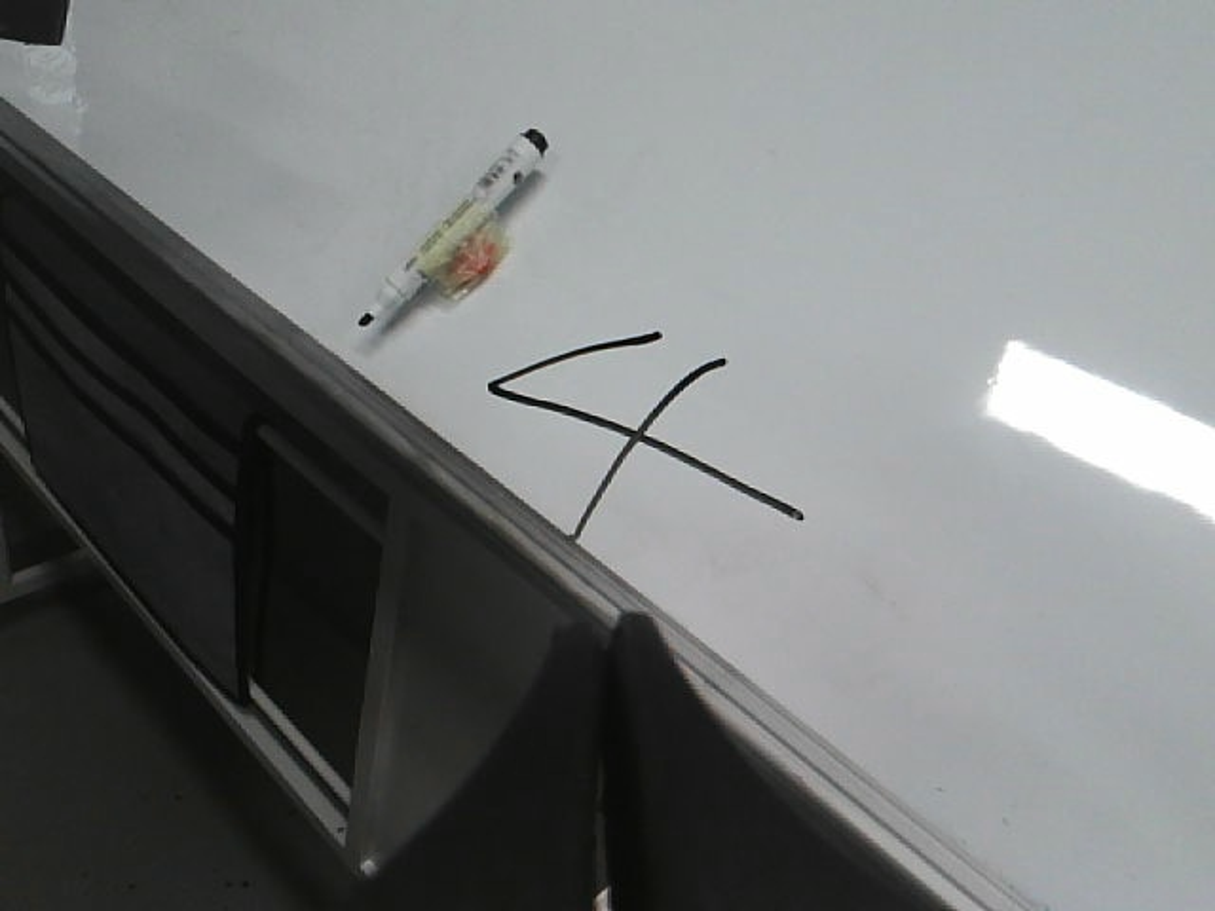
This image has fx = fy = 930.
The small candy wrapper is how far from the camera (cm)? 47.0
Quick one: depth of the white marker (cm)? 47.7
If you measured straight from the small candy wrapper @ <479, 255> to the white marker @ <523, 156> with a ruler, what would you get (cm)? 5.6
